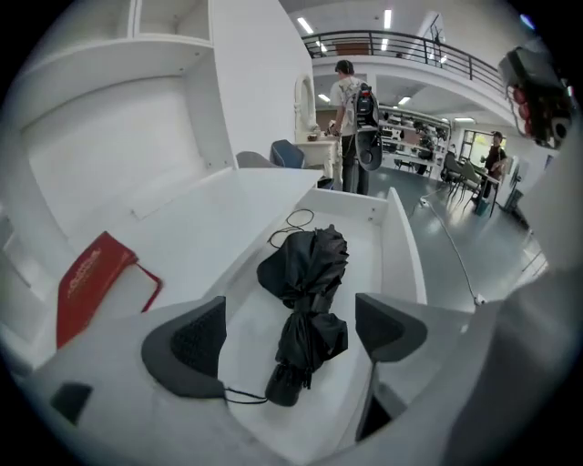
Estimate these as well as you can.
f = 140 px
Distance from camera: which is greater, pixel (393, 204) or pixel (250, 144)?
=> Pixel (250, 144)
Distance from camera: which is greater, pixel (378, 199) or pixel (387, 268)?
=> Pixel (378, 199)
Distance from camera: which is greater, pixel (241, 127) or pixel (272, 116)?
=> Pixel (272, 116)
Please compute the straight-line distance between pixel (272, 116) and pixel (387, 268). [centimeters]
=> Roughly 134.5 cm
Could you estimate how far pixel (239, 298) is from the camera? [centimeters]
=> Roughly 24.3 cm
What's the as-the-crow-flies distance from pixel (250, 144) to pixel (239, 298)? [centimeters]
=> Roughly 99.0 cm
